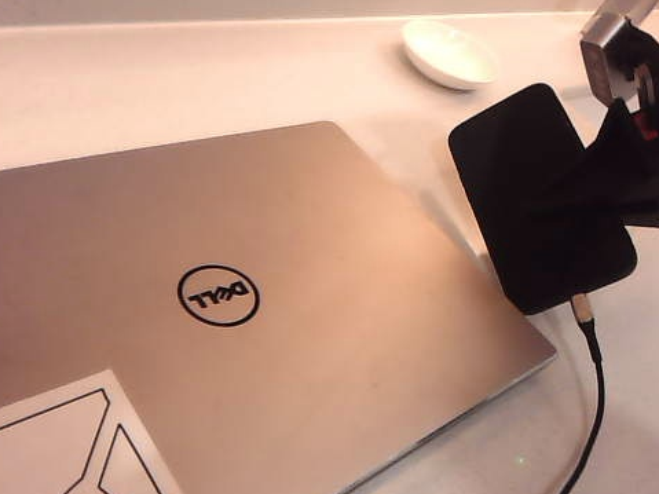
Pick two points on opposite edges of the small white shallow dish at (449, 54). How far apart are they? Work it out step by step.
Actual size ≈ 9.7 cm
Edges: (402, 38), (494, 75)
Size in the image = √((494 − 402)² + (75 − 38)²) = 99 px
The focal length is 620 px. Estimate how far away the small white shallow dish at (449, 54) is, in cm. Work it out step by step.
Depth = focal length × actual size ÷ size in the image = 620 × 9.7 ÷ 99 = 60.7 cm
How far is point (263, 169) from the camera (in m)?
0.383
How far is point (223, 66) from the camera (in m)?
0.486
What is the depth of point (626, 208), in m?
0.380
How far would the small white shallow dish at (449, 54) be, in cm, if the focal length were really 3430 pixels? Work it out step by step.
Depth = focal length × actual size ÷ size in the image = 3430 × 9.7 ÷ 99 = 336.1 cm
